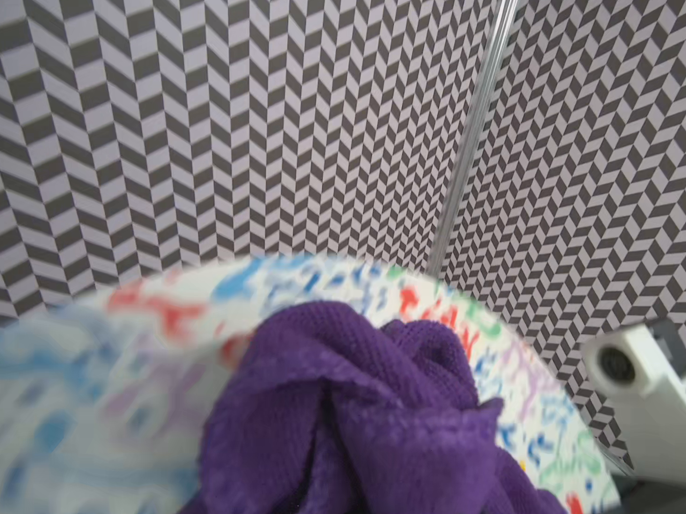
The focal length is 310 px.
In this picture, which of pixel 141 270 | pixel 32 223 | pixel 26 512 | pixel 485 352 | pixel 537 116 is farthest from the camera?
pixel 537 116

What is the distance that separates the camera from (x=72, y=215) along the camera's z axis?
43.9cm

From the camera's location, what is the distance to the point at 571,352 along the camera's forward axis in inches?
22.84

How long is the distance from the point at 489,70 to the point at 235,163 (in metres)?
0.550

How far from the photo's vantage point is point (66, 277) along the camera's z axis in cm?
46.5

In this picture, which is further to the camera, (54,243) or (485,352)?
(54,243)

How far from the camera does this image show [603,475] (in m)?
0.125

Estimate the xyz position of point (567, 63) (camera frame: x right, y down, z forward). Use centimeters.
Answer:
(41.8, -33.8, 53.1)

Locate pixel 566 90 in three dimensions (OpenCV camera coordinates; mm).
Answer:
(422, -296, 538)

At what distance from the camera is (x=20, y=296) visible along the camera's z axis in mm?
449

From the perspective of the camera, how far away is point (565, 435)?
0.417ft

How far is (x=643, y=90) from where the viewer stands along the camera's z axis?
44.3 cm

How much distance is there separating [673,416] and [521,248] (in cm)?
58.5

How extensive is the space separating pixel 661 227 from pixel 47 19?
0.826 metres

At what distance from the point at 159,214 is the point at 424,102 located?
506 millimetres

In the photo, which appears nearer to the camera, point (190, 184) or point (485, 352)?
point (485, 352)

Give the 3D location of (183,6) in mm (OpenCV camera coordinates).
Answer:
(-177, -268, 393)

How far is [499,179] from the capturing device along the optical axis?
669 mm

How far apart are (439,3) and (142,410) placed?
683 millimetres

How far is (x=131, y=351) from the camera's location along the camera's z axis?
3.44 inches

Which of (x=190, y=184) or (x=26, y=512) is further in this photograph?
(x=190, y=184)

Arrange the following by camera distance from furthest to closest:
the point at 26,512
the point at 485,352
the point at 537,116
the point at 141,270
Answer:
the point at 537,116 → the point at 141,270 → the point at 485,352 → the point at 26,512

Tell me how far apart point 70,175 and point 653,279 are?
2.785 feet
